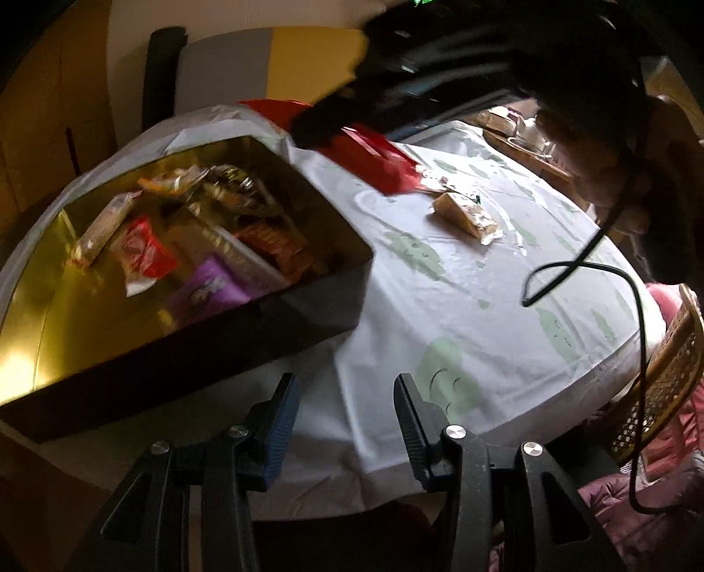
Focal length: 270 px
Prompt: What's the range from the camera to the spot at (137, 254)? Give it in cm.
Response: About 16.8 centimetres.

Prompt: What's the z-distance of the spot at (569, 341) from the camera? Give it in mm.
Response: About 191 millimetres.

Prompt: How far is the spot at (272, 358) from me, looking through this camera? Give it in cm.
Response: About 14.3 centimetres.

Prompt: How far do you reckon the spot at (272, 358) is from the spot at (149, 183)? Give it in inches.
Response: About 8.5 inches.

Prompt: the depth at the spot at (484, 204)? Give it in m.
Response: About 0.354 metres.

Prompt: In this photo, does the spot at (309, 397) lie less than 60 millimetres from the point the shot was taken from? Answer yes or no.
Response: No.

